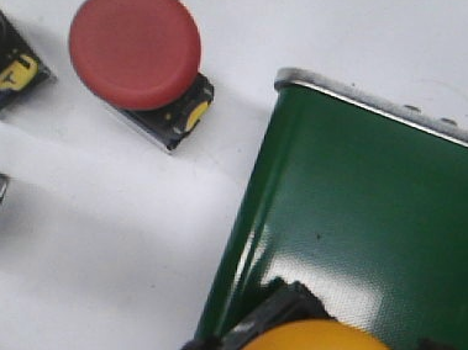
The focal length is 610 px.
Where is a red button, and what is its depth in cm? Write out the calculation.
Position in the image: (135, 37)
Endpoints: (69, 46), (200, 46)
Apparent span = 200 - 69 = 131 px
Physical span ≈ 3.8 cm
Depth = focal length · physical span / apparent span = 610 · 3.8 / 131 = 17.7 cm
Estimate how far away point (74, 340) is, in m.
0.249
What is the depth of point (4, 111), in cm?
24.7
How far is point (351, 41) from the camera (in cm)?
27.1
